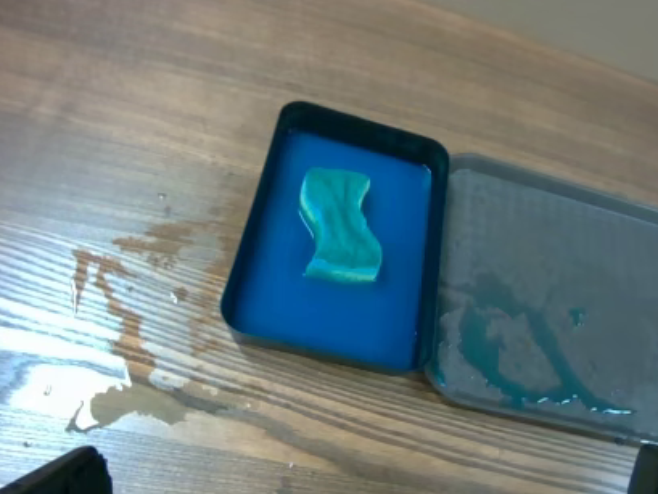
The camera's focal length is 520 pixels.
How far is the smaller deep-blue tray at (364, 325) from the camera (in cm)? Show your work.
True size ≈ 19.1 cm
Edges: (250, 216), (440, 258)
Apparent size = √((440 − 250)² + (258 − 216)²) = 195 px
Depth = focal length × true size / apparent size = 520 × 19.1 / 195 = 50.9 cm
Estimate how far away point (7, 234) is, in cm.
45.0
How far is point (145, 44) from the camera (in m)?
0.583
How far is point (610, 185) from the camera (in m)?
0.666
